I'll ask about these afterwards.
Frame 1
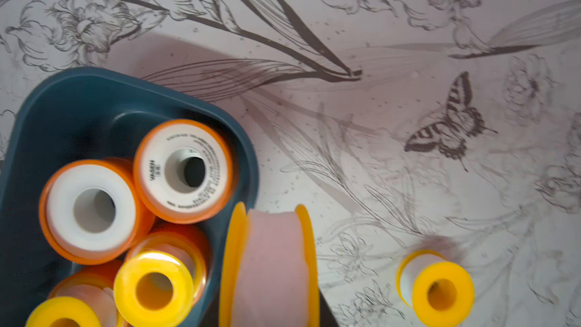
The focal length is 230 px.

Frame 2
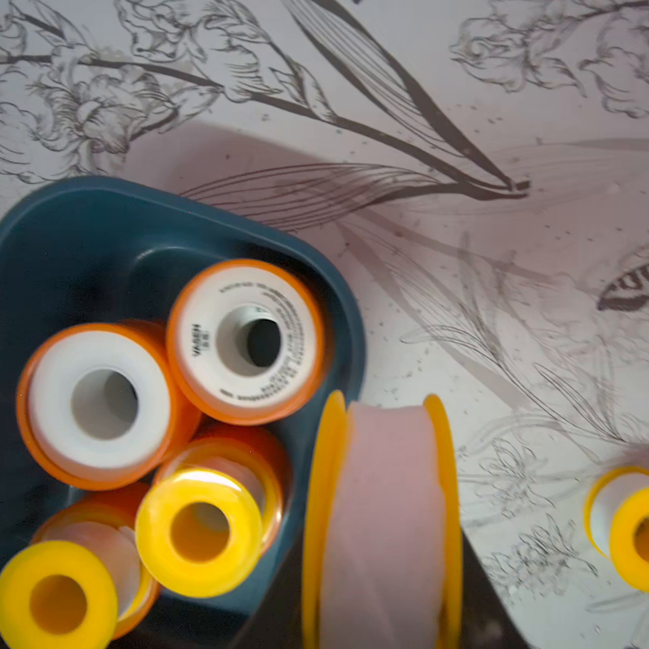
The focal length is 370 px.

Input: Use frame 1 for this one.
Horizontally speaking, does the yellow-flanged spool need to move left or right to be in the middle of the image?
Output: left
